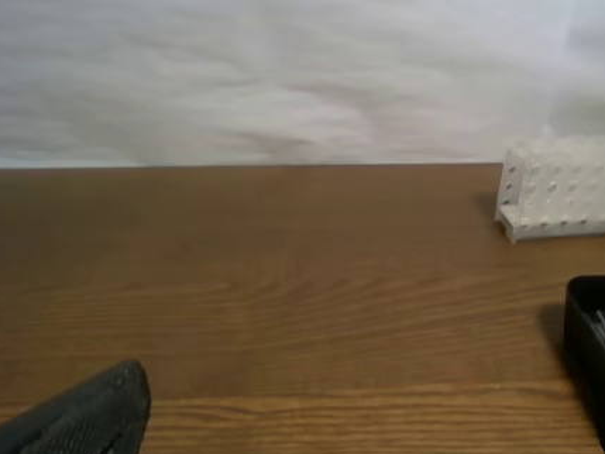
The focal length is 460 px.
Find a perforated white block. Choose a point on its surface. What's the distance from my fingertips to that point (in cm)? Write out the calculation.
Where the fingertips would meet: at (370, 389), depth ≈ 9.7 cm
Perforated white block: at (585, 183), depth ≈ 45.0 cm
Forward = object depth - fingertip depth = 45.0 - 9.7 = 35.3 cm
Right of the fingertips ≈ 21.4 cm
Down from the fingertips ≈ -7.3 cm
Distance = √(forward² + right² + down²) = √(35.3² + 21.4² + (-7.3)²) = 41.9 cm
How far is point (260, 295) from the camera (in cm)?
39.0
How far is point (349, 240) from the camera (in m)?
0.466
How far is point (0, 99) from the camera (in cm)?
57.0
